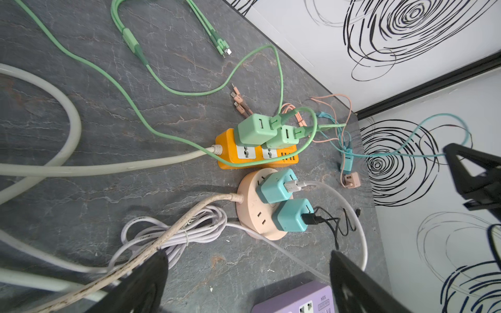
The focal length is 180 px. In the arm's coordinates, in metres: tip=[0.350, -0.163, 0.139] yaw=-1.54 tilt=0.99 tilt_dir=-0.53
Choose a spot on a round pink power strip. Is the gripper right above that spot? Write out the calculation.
Round pink power strip: at (254, 206)
Going straight down, the gripper lands at: (176, 242)
Offset right in the image ≈ 0.099 m
Offset up in the image ≈ 0.038 m
Image right, in the arm's axes = (cos(yaw), sin(yaw)) = (cos(-1.54), sin(-1.54)) = (0.031, -1.000)
Image up, in the arm's axes = (-sin(yaw), cos(yaw)) = (1.000, 0.031)
Move = offset right * image right + offset up * image up = 0.099 * (0.031, -1.000) + 0.038 * (1.000, 0.031) = (0.041, -0.098) m
Target = tip + move = (0.350, -0.163) + (0.041, -0.098) = (0.391, -0.261) m
Distance to move = sqrt(0.041^2 + (-0.098)^2) = 0.106 m
Lined up (within 0.02 m)? 0.106 >= 0.02, so no
